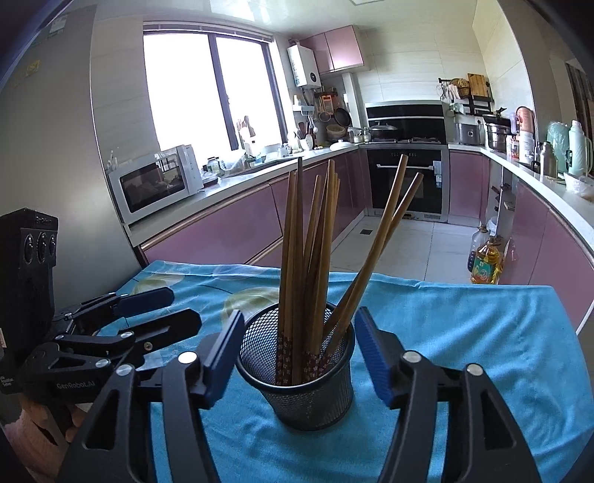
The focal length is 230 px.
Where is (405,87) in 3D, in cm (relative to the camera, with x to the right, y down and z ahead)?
(118.6, -188.1, 179.6)

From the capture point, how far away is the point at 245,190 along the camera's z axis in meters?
1.032

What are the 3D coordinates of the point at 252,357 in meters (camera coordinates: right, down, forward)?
(-0.037, 0.080, 0.167)

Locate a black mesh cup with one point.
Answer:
[297, 394]

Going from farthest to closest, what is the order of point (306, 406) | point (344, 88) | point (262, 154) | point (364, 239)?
point (344, 88)
point (364, 239)
point (262, 154)
point (306, 406)

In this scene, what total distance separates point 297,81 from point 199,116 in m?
1.222

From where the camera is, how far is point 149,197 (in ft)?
2.629

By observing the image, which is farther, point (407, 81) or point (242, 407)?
point (407, 81)

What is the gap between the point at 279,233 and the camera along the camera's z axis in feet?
4.136

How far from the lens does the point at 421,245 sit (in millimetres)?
1691

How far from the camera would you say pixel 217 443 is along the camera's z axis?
16.0cm

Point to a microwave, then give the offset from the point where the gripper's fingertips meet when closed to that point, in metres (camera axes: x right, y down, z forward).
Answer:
(156, 182), offset (-0.609, -0.357, 0.674)

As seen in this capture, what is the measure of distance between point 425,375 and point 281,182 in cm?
124.0

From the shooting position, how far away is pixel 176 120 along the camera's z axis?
3.964 feet

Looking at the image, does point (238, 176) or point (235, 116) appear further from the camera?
point (235, 116)

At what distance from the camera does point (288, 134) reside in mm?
2153

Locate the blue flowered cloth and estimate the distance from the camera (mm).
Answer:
(464,334), 205 mm

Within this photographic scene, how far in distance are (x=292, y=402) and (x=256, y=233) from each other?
102.1 cm

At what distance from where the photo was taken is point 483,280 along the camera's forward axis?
1081 mm
